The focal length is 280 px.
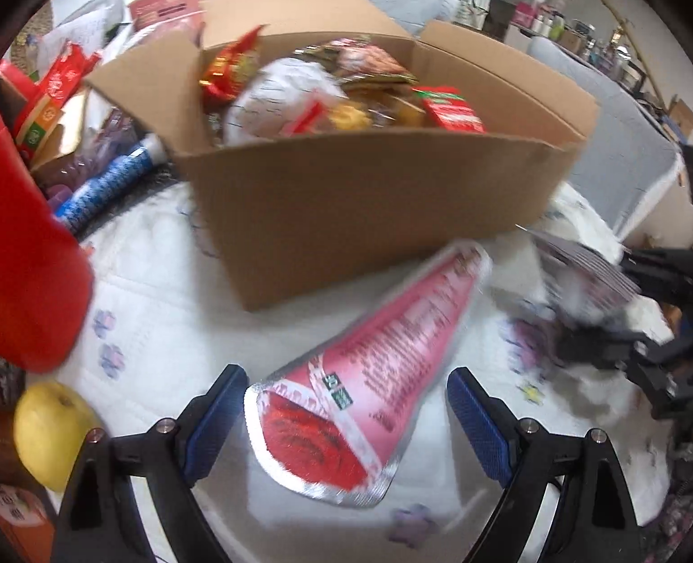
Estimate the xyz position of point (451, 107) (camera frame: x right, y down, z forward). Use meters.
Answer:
(0.084, -0.140, 0.179)

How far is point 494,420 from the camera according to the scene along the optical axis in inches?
2.71

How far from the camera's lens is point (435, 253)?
148mm

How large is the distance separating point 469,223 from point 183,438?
15.1 cm

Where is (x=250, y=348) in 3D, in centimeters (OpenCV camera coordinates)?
(-4.4, 3.0, 11.9)

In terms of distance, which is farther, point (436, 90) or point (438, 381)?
point (436, 90)

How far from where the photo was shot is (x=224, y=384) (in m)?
0.091

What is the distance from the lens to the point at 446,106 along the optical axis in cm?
17.8

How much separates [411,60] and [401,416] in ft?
1.158

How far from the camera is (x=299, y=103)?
0.142 metres

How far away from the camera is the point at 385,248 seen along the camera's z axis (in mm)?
121

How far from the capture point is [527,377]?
0.121 metres

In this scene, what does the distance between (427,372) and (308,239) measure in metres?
0.071

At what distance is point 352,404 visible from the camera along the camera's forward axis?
96 millimetres

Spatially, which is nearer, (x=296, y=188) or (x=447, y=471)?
(x=296, y=188)

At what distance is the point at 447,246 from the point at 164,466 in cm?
15.4

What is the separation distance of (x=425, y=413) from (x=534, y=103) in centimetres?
23.4

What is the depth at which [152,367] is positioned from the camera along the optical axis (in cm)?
10.7

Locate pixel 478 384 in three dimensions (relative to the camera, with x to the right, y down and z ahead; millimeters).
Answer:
(50, 38, 91)

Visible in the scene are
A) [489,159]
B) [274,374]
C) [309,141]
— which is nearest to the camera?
[309,141]

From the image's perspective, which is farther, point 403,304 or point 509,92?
point 509,92

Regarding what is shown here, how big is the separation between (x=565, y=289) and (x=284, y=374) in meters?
0.132

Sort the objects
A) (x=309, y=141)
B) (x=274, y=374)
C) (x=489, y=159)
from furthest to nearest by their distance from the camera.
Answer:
(x=274, y=374) > (x=489, y=159) > (x=309, y=141)
